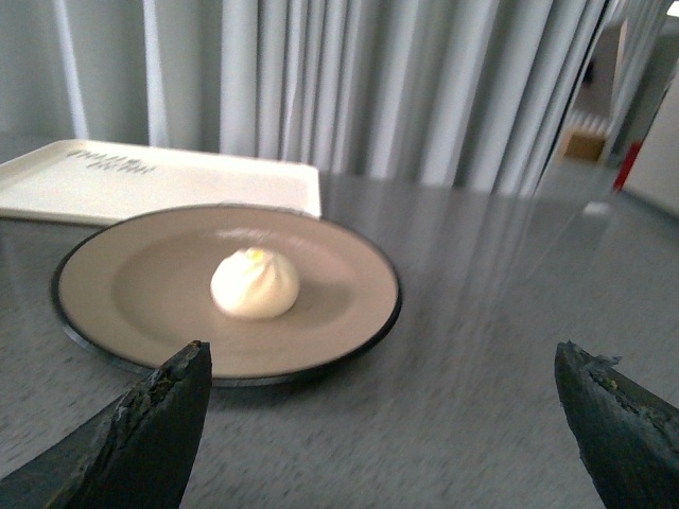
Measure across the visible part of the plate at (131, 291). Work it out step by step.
True size: about 20.9 cm
Opposite edges: (53, 295), (400, 295)
Apparent size = 400 - 53 = 347 px
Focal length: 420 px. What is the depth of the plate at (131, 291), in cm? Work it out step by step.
Depth = focal length * true size / apparent size = 420 * 20.9 / 347 = 25.3 cm
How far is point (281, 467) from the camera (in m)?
0.21
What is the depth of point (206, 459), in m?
0.21
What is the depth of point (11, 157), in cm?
56.7
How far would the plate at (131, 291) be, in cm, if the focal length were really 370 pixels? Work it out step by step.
Depth = focal length * true size / apparent size = 370 * 20.9 / 347 = 22.3 cm
